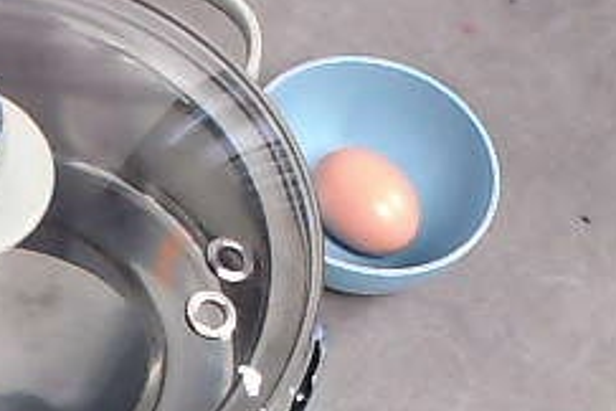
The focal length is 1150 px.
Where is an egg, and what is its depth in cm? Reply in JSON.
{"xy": [366, 199], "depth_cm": 52.5}
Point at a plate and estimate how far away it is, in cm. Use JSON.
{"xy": [465, 148], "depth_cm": 54.7}
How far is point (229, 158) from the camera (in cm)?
41.9
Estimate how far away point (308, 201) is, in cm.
40.9
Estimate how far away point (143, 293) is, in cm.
47.2
